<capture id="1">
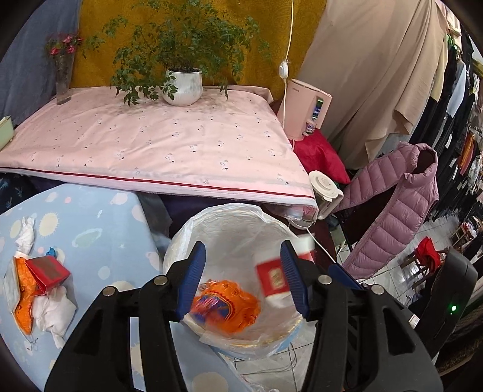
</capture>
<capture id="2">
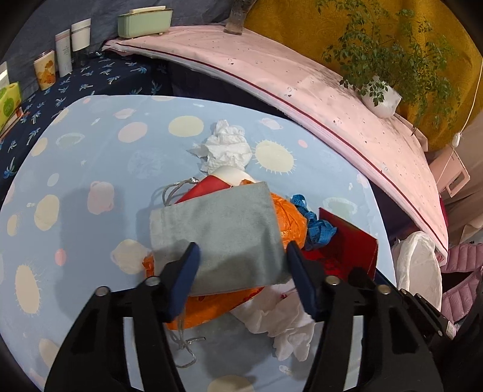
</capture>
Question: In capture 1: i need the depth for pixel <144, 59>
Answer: 16.2 inches

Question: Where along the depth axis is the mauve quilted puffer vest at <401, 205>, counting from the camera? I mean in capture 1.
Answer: 19.5 inches

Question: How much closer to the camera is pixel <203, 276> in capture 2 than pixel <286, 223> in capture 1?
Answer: 24.3 inches

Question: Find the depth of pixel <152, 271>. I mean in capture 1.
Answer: 9.7 inches

